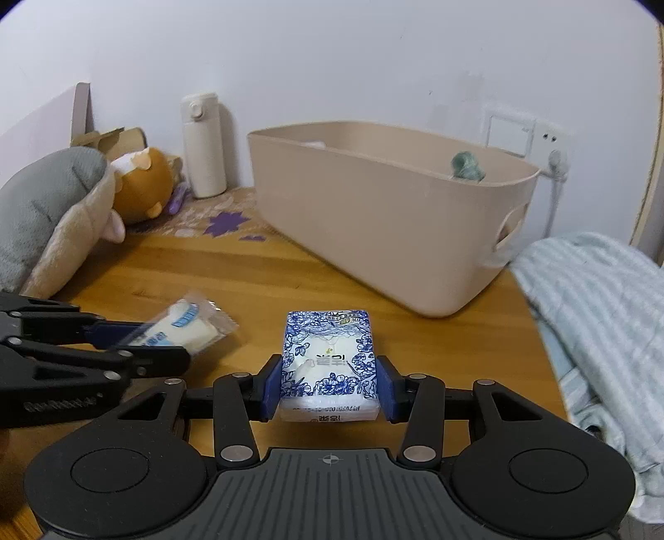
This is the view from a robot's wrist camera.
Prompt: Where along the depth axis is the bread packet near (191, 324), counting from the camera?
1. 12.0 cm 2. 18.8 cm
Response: 2

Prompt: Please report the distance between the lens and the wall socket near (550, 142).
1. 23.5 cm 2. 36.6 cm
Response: 2

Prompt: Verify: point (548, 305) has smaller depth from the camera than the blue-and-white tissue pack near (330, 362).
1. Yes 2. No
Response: 2

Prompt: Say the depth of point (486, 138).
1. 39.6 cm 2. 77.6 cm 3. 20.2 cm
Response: 1

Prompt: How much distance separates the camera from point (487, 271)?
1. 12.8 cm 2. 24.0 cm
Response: 2

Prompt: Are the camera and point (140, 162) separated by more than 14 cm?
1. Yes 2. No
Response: 1

